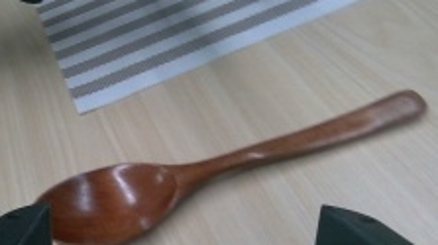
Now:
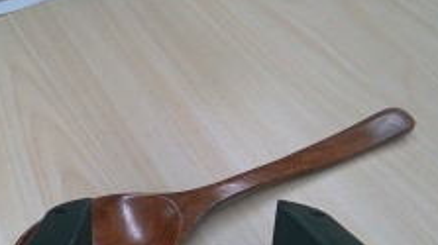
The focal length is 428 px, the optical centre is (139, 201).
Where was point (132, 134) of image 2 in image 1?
out of view
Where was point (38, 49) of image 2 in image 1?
[128, 155]
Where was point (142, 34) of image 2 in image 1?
[249, 136]
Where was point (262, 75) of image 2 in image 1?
[410, 201]
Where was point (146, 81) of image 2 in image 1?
[254, 204]
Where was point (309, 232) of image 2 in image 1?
on the gripper
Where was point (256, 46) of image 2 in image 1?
[399, 156]
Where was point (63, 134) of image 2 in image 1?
out of view
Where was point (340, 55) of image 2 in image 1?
out of view
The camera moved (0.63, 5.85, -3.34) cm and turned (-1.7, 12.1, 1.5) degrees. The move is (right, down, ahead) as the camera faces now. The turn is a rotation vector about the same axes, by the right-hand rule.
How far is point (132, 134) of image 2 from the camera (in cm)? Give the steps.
In image 1: out of view, so can't triangulate
Depth by eye ≈ 20.6 cm
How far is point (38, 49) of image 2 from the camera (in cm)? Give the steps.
In image 1: (128, 155)
Lens distortion: small
Corrected for the turn = (128, 155) rotated by (1.7, -12.1, -1.5) degrees = (34, 142)
Disparity in y = 142 − 49 = 93 px
Pixels from centre = 142 − 201 = -59 px
Depth = (focal length × move down − pixels from centre × move ahead) ÷ disparity = (428 × 5.85 − (-59) × (-3.34)) ÷ 93 = (2503.8 − 197.06) ÷ 93 = 2306.74 ÷ 93 = 24.8 cm
